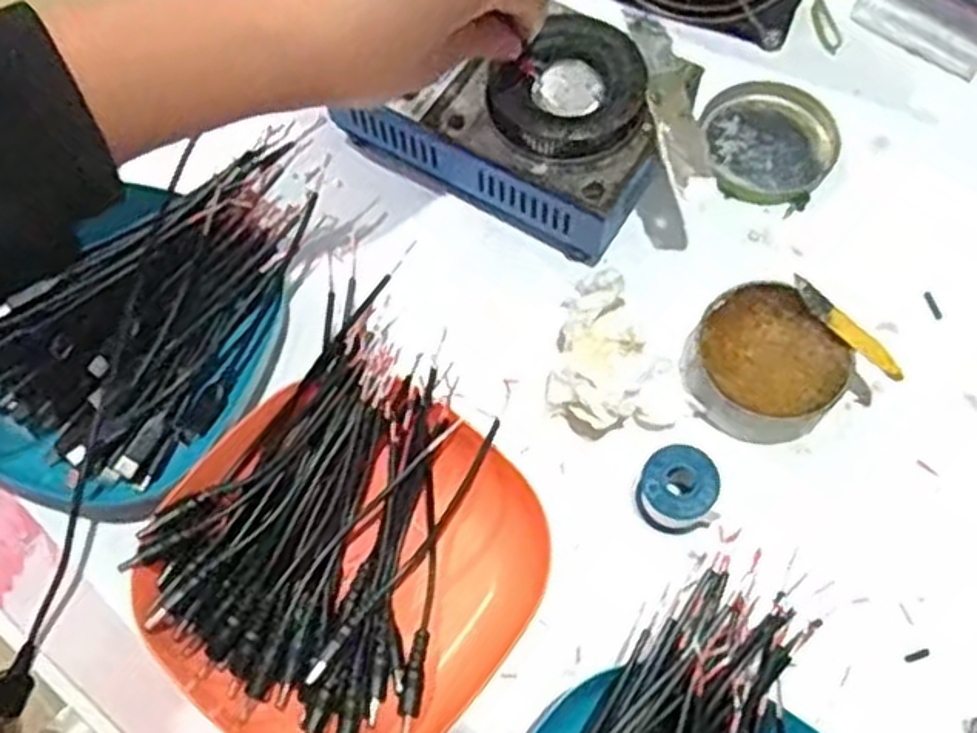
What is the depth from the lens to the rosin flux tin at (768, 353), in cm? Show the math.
Edge pixels: (707, 307), (816, 425)
Physical size parallel to the image plane ~ 6.9 cm
Size in pixels = sqrt((816 - 707)**2 + (425 - 307)**2) = 161 px
Focal length ~ 960 px
Distance from the camera = focal length * physical size / size in pixels = 960 * 6.9 / 161 = 41.1 cm
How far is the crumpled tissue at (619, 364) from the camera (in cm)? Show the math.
Edge pixels: (578, 281), (670, 428)
Physical size parallel to the image plane ~ 7.3 cm
Size in pixels = sqrt((670 - 578)**2 + (428 - 281)**2) = 173 px
Distance from the camera = focal length * physical size / size in pixels = 960 * 7.3 / 173 = 40.5 cm
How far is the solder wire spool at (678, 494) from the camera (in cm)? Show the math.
Edge pixels: (677, 443), (677, 533)
Physical size parallel to the image plane ~ 3.6 cm
Size in pixels = 533 - 443 = 90 px
Distance from the camera = focal length * physical size / size in pixels = 960 * 3.6 / 90 = 38.4 cm
